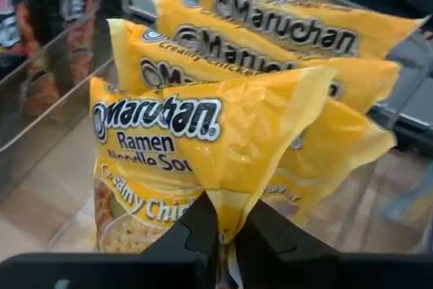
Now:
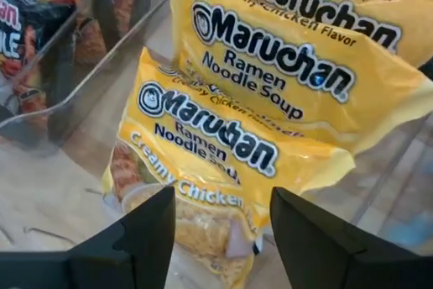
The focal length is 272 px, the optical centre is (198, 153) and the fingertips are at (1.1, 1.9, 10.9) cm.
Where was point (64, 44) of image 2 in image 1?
[11, 95]
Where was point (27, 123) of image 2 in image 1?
out of view
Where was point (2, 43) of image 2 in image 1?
out of view
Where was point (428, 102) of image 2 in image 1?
[377, 145]
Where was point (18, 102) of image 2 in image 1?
out of view
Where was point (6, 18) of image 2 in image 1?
out of view
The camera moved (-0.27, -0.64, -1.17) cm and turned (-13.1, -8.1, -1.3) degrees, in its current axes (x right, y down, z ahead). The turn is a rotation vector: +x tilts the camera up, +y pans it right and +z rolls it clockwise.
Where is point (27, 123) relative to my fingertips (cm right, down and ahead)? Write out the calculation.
In image 1: out of view, so can't triangulate
Depth by eye ~ 23.1 cm
Right of the camera ~ -14.7 cm
Down from the camera ~ -2.5 cm
Offset = (right, down, depth) - fingertips = (-14.7, -2.5, 23.1) - (1.1, 1.9, 10.9) = (-15.8, -4.4, 12.2) cm
Between the fingers? no
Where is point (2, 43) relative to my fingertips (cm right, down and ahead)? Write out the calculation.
In image 1: out of view, so can't triangulate
Depth by eye ~ 20.1 cm
Right of the camera ~ -14.7 cm
Down from the camera ~ -8.3 cm
Offset = (right, down, depth) - fingertips = (-14.7, -8.3, 20.1) - (1.1, 1.9, 10.9) = (-15.8, -10.2, 9.2) cm
Between the fingers? no
